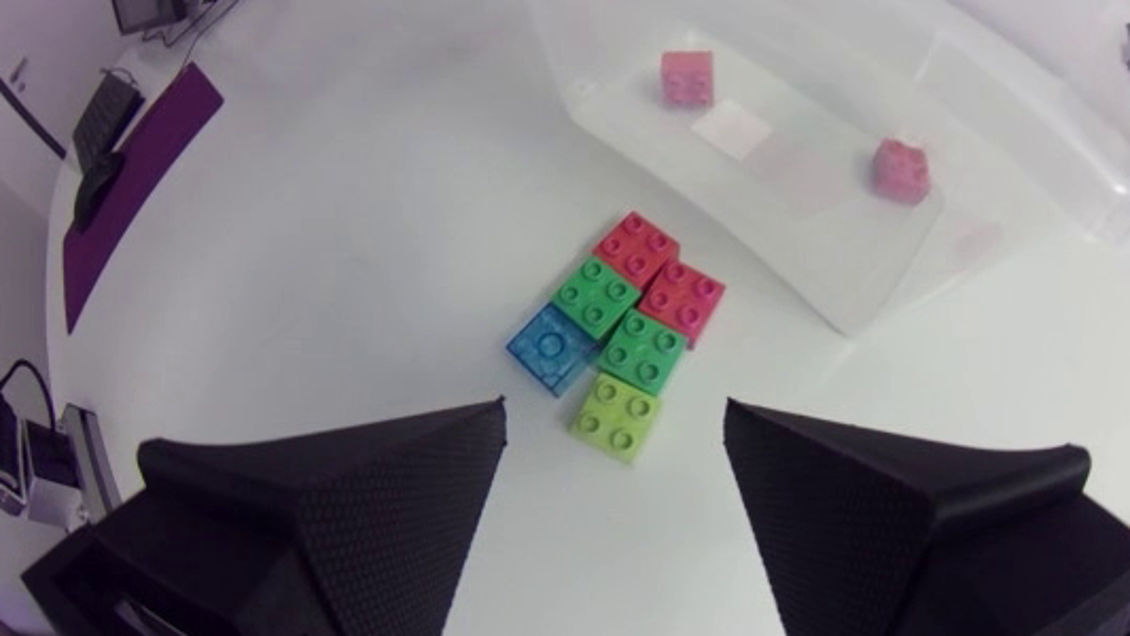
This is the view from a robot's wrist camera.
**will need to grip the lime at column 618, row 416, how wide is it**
Approximately 3.1 cm.

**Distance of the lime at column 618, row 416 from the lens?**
Approximately 20.6 cm.

